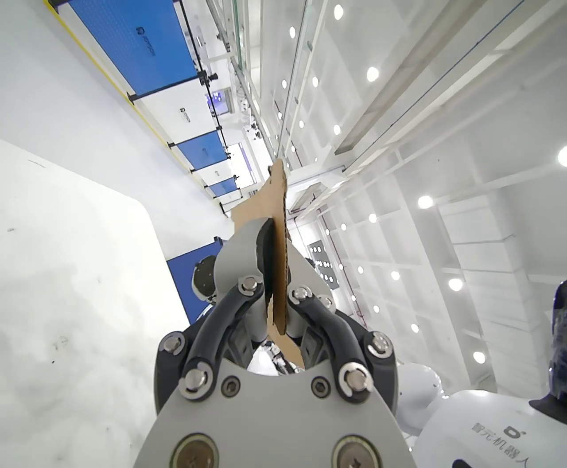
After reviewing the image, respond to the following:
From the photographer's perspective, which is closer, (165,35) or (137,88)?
(165,35)

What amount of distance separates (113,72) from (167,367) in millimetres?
3621

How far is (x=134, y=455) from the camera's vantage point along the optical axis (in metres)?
0.295

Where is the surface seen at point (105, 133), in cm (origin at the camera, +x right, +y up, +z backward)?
(-159.9, 99.6, -188.4)

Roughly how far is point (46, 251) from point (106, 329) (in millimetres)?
158

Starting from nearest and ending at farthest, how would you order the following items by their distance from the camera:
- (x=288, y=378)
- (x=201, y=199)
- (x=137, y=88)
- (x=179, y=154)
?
(x=288, y=378) → (x=137, y=88) → (x=179, y=154) → (x=201, y=199)

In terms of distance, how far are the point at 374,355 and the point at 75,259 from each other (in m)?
0.467

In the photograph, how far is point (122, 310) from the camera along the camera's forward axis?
0.409 m

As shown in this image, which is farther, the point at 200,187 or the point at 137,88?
the point at 200,187

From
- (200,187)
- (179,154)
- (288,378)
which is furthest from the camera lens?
(200,187)

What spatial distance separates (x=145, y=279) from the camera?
533 millimetres

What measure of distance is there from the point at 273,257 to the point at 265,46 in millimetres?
7763

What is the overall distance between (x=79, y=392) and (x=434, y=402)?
0.610m

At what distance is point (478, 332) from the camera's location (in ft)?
12.895

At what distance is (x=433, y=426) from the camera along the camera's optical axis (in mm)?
313

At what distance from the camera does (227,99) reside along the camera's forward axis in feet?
20.189

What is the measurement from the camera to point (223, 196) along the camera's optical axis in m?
7.202

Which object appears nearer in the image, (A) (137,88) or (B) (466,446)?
(B) (466,446)

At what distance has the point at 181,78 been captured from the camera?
9.383 feet

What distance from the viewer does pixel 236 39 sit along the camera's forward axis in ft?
18.517

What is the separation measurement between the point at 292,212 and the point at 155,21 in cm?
666.5

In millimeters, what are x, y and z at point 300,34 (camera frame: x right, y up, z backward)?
(475, 4081, -3989)

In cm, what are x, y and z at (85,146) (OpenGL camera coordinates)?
(-145.9, 71.6, -152.7)
